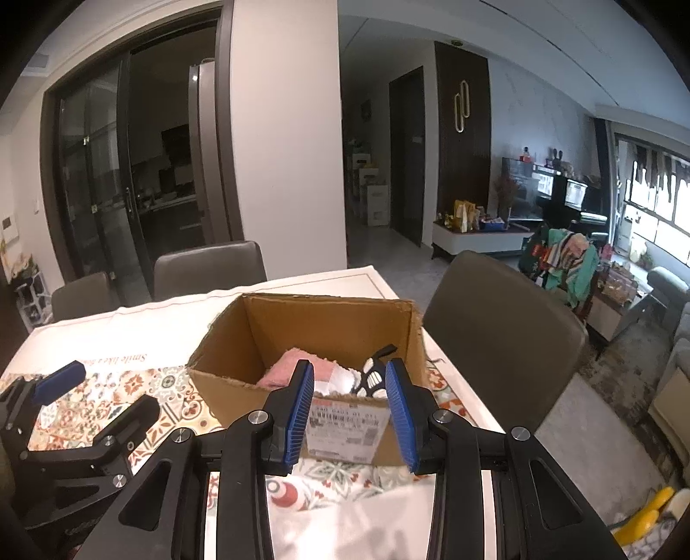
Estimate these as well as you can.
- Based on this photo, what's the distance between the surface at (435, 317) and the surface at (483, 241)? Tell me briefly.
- 80.3 inches
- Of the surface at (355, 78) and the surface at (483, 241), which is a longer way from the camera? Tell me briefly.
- The surface at (355, 78) lies farther out.
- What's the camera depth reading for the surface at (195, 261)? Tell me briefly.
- About 26.5 inches.
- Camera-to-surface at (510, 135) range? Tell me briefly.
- Depth: 83.5 inches.
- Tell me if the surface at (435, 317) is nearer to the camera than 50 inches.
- Yes
